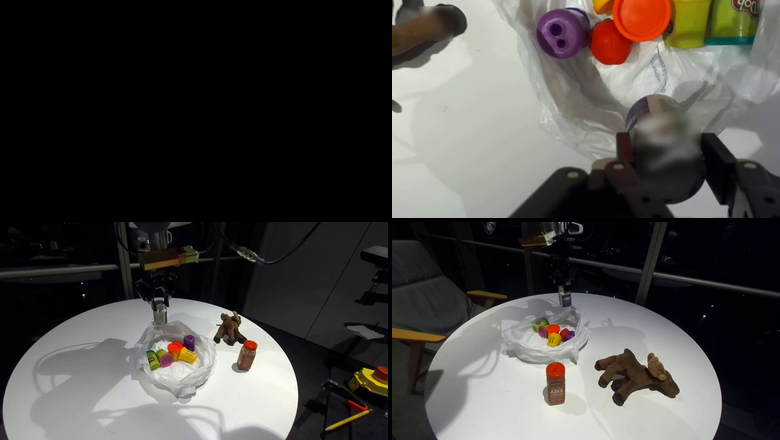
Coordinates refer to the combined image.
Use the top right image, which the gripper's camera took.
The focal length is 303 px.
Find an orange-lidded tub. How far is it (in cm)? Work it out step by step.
Position in the image: (641, 11)
Edges: (612, 11), (671, 11)
Size in the image = 671 - 612 = 59 px
Real size ≈ 5.1 cm
Depth = focal length × real size / size in the image = 303 × 5.1 / 59 = 26.2 cm
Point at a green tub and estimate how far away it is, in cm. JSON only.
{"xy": [734, 11], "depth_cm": 26.7}
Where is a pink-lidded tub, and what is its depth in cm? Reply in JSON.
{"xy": [688, 17], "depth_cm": 27.2}
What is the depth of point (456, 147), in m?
0.42
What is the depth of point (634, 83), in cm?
34.4
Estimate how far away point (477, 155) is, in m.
0.42
